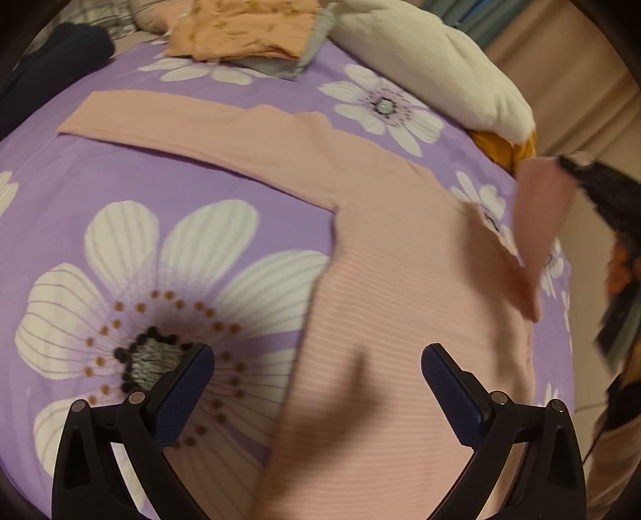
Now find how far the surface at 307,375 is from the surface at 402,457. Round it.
around 0.10 m
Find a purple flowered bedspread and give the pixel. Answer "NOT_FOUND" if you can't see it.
132,180
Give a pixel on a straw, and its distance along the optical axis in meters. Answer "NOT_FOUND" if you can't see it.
NOT_FOUND
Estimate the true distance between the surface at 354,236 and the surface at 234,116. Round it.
around 0.19 m
